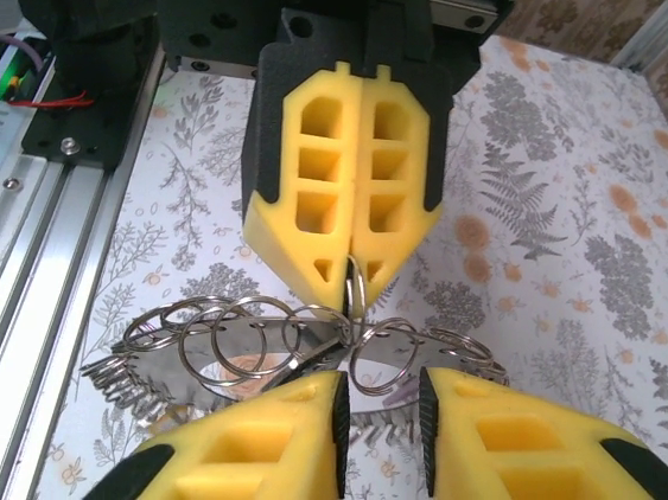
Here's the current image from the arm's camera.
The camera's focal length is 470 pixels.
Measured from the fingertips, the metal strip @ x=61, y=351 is 312 millimetres away.
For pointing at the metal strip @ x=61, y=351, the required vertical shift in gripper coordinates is down.
